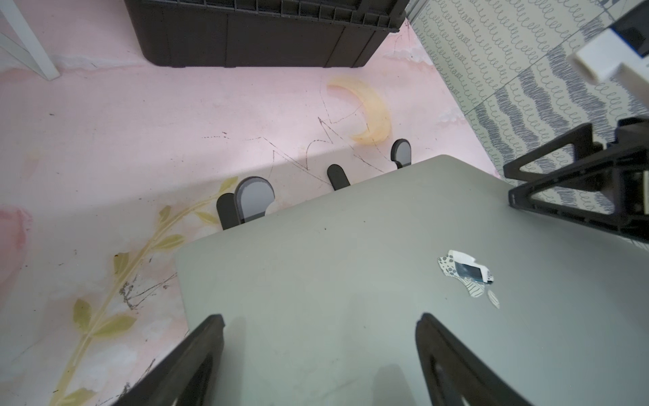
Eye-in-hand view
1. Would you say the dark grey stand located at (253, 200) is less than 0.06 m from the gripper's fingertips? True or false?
False
